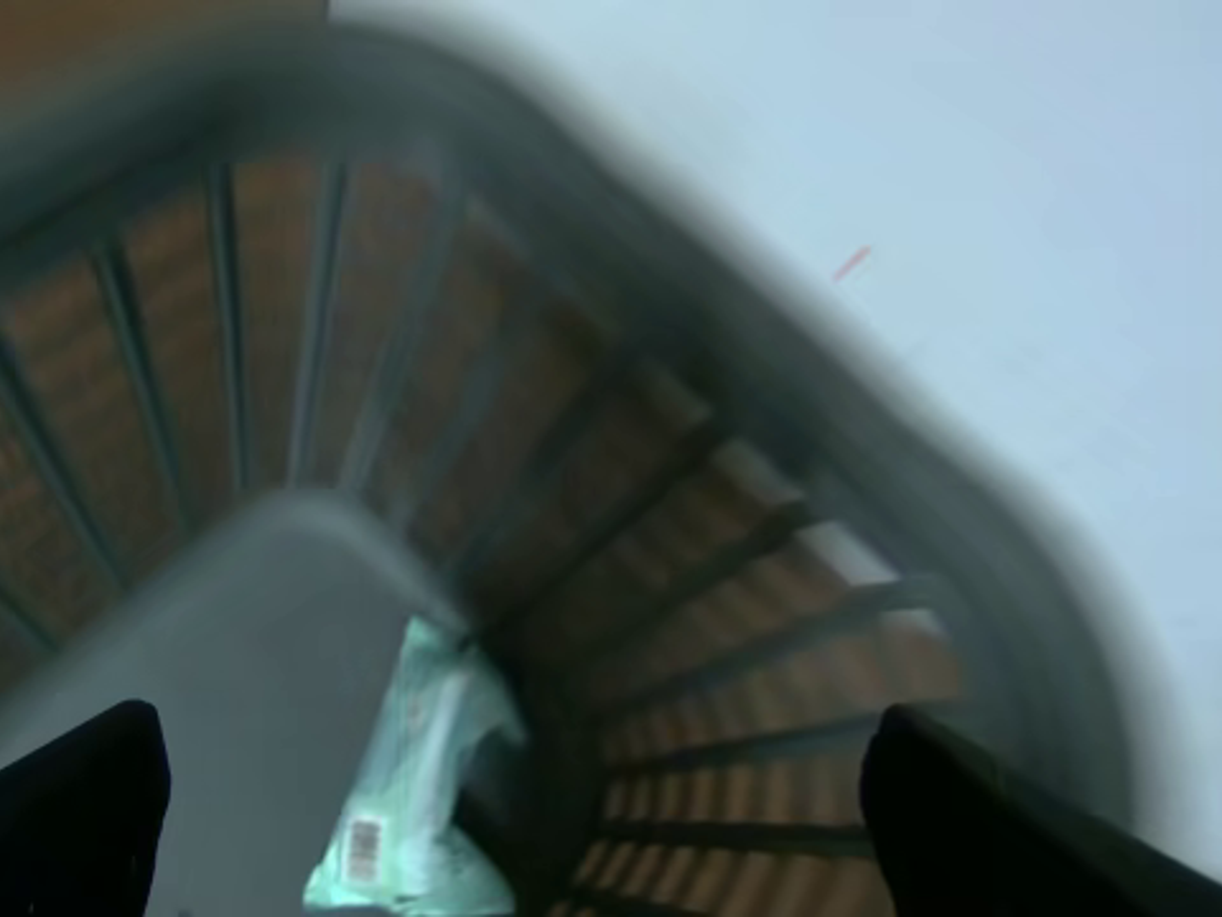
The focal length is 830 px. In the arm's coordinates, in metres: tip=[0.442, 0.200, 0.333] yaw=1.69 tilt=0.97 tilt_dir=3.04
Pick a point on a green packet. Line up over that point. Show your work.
Green packet: at (406, 864)
Going straight down, the gripper lands at: (288, 850)
Offset right in the image ≈ 0.047 m
Offset up in the image ≈ -0.005 m
Image right, in the arm's axes = (cos(yaw), sin(yaw)) = (cos(1.69), sin(1.69)) = (-0.119, 0.993)
Image up, in the arm's axes = (-sin(yaw), cos(yaw)) = (-0.993, -0.119)
Move = offset right × image right + offset up × image up = 0.047 × (-0.119, 0.993) + (-0.005) × (-0.993, -0.119) = (-0.001, 0.047) m
Target = tip + move = (0.442, 0.200) + (-0.001, 0.047) = (0.441, 0.247) m
Length of the move = √((-0.001)² + 0.047²) = 0.047 m
Lined up already (within 0.02 m)? 0.047 ≥ 0.02, so no
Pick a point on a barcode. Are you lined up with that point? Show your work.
Barcode: at (365, 829)
Going straight down, the gripper lands at: (288, 850)
Offset right in the image ≈ 0.030 m
Offset up in the image ≈ 0.008 m
Image right, in the arm's axes = (cos(yaw), sin(yaw)) = (cos(1.69), sin(1.69)) = (-0.119, 0.993)
Image up, in the arm's axes = (-sin(yaw), cos(yaw)) = (-0.993, -0.119)
Move = offset right × image right + offset up × image up = 0.030 × (-0.119, 0.993) + 0.008 × (-0.993, -0.119) = (-0.012, 0.029) m
Target = tip + move = (0.442, 0.200) + (-0.012, 0.029) = (0.430, 0.229) m
Length of the move = √((-0.012)² + 0.029²) = 0.031 m
Lined up (within 0.02 m)? 0.031 ≥ 0.02, so no
